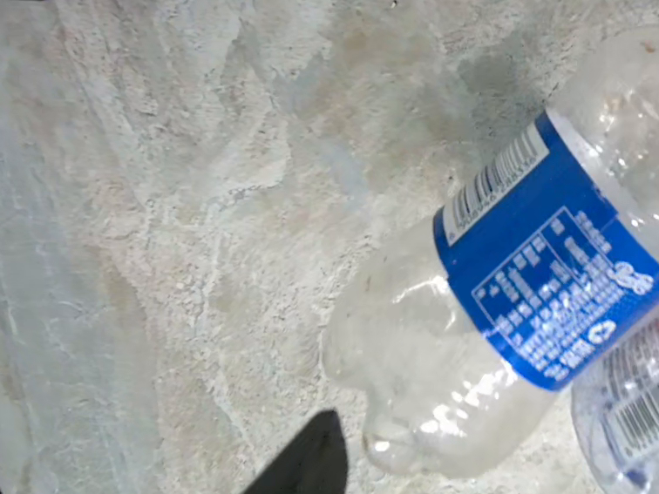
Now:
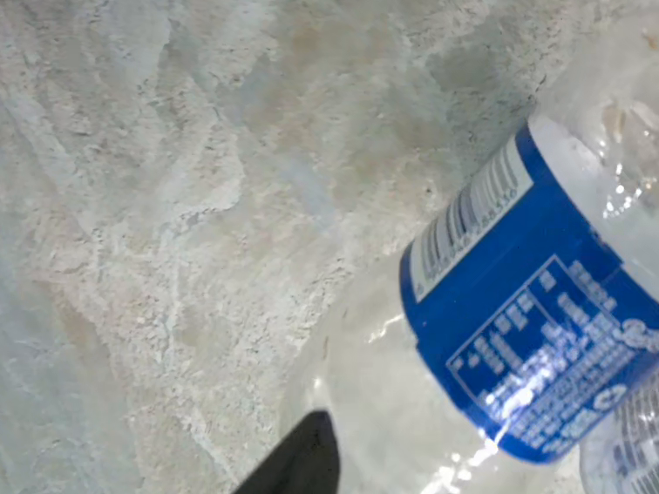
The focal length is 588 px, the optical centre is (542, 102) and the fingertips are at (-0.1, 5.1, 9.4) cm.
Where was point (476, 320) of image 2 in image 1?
[498, 258]
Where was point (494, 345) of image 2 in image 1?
[511, 278]
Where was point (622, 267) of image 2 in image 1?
[618, 218]
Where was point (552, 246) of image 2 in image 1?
[563, 199]
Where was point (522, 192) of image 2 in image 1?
[540, 158]
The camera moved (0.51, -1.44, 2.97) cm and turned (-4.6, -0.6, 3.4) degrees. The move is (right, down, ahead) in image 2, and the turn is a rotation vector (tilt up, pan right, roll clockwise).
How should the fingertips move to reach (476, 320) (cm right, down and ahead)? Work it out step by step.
Match in image 1: (498, 258)
Lens distortion: small
Without the rotation = (498, 258) rotated by (4.6, 0.6, -3.4) degrees = (513, 210)
Disparity in y = 210 − 320 = -110 px
Pixels from centre = 210 − 102 = 108 px
Depth = (focal length × move down − pixels from centre × move ahead) ÷ disparity = (588 × (-1.44) − 108 × 2.97) ÷ (-110) = (-846.72 − 320.76) ÷ (-110) = -1167.48 ÷ (-110) = 10.6 cm
Right of the camera ≈ -1.2 cm
Down from the camera ≈ 3.7 cm
From the fingertips = (right, down, depth) − fingertips = (-1.2, 3.7, 10.6) − (-0.1, 5.1, 9.4) = (-1.1, -1.4, 1.2) cm
Would closing now pinch that exact spot? no
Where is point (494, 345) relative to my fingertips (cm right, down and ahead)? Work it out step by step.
Match in image 1: (511, 278)
Lens distortion: small
Without the rotation = (511, 278) rotated by (4.6, 0.6, -3.4) degrees = (527, 229)
Disparity in y = 229 − 345 = -116 px
Pixels from centre = 229 − 102 = 127 px
Depth = (focal length × move down − pixels from centre × move ahead) ÷ disparity = (588 × (-1.44) − 127 × 2.97) ÷ (-116) = (-846.72 − 377.19) ÷ (-116) = -1223.91 ÷ (-116) = 10.6 cm
Right of the camera ≈ -0.9 cm
Down from the camera ≈ 4.1 cm
From the fingertips = (right, down, depth) − fingertips = (-0.9, 4.1, 10.6) − (-0.1, 5.1, 9.4) = (-0.8, -1.0, 1.2) cm
Would closing now pinch that exact spot? maybe
